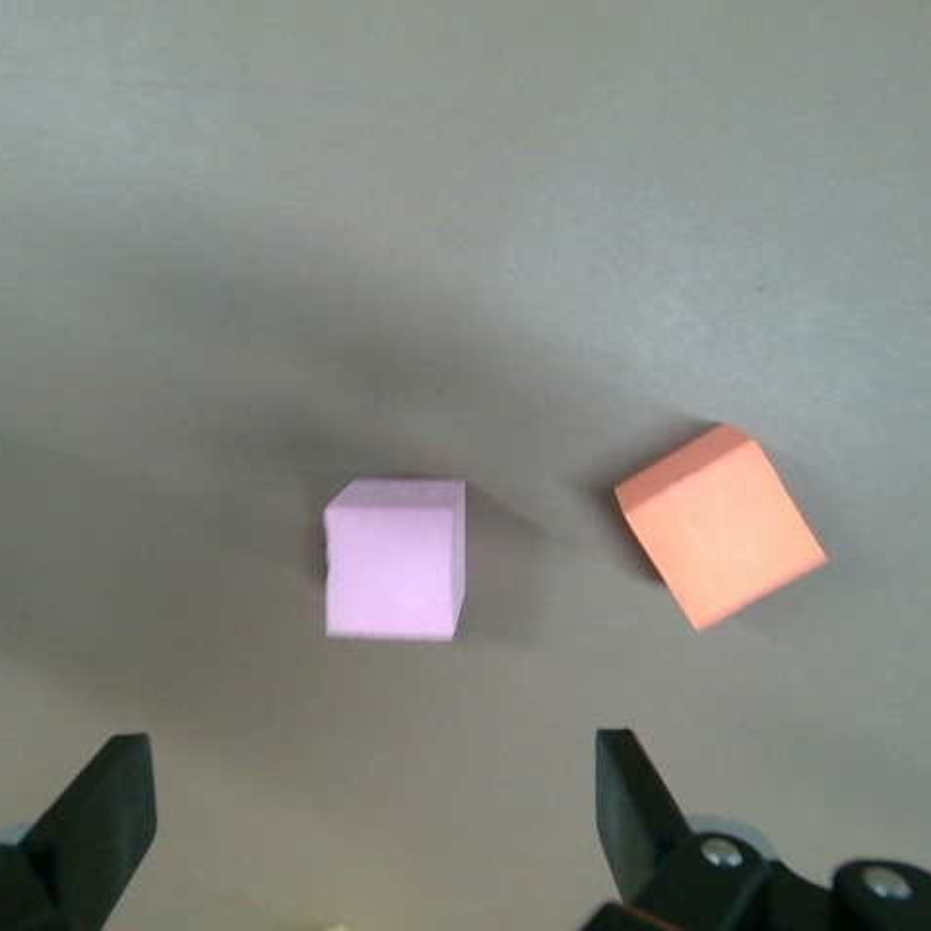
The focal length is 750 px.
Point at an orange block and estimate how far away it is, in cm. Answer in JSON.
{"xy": [712, 513], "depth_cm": 30.6}
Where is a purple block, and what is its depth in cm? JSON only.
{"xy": [392, 532], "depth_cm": 33.3}
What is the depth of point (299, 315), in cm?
38.5
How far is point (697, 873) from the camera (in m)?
0.10
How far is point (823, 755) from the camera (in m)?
0.38
